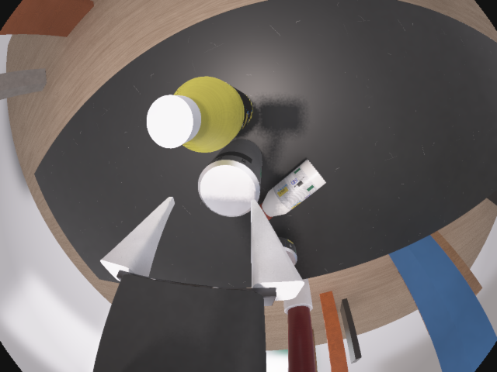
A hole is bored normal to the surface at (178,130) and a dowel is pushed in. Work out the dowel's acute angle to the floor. 90 deg
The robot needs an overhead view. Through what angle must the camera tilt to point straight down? 25 deg
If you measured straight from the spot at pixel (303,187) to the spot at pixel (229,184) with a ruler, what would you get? 12.4 cm
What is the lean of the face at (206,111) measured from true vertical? 28 deg
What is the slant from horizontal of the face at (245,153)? 90 deg
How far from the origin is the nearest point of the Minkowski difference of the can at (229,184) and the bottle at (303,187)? 3.3 cm
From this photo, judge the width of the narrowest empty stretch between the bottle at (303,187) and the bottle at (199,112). 9.9 cm
